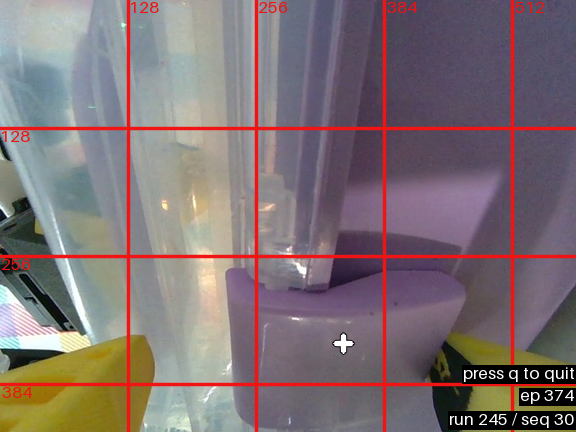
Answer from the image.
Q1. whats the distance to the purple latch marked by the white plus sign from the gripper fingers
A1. ~2.6 centimetres

